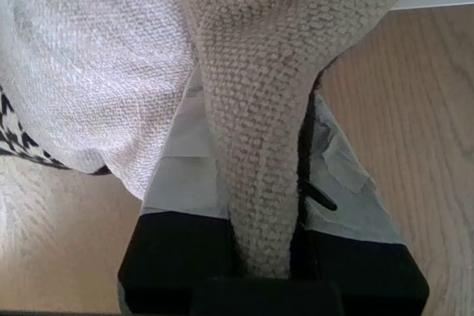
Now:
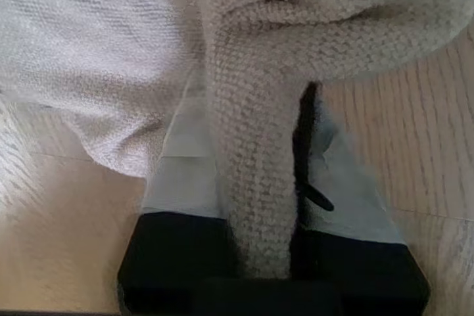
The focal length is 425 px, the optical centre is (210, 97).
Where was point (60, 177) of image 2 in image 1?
[78, 214]
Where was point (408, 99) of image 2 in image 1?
[395, 154]
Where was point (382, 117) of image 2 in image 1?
[373, 169]
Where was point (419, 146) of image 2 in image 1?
[406, 196]
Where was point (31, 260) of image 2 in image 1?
[39, 296]
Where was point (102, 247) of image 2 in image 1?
[111, 284]
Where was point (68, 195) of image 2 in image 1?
[83, 231]
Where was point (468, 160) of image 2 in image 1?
[448, 210]
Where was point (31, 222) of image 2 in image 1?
[44, 257]
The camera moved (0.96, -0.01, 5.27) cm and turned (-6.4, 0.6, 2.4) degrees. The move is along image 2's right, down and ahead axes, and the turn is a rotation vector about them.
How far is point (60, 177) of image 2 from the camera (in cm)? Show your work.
Same point in image 1: (78, 214)
Lens distortion: small
Corrected for the turn = (78, 214) rotated by (6.4, -0.6, -2.4) degrees = (80, 170)
Shift in x = 80 - 60 = 20 px
Pixels from centre = 80 - 210 = -130 px
Depth = (focal length * move right - pixels from centre * move ahead) / shift = (425 * 0.96 - (-130) * 5.27) / 20 = (408 - (-685.1)) / 20 = 1093.1 / 20 = 54.7 cm
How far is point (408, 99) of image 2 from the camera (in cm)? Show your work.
Same point in image 1: (395, 154)
Lens distortion: small
Corrected for the turn = (395, 154) rotated by (6.4, -0.6, -2.4) degrees = (390, 98)
Shift in x = 390 - 408 = -18 px
Pixels from centre = 390 - 210 = 180 px
Depth = (focal length * move right - pixels from centre * move ahead) / shift = (425 * 0.96 - 180 * 5.27) / (-18) = (408 - 948.6) / (-18) = -540.6 / (-18) = 30.0 cm
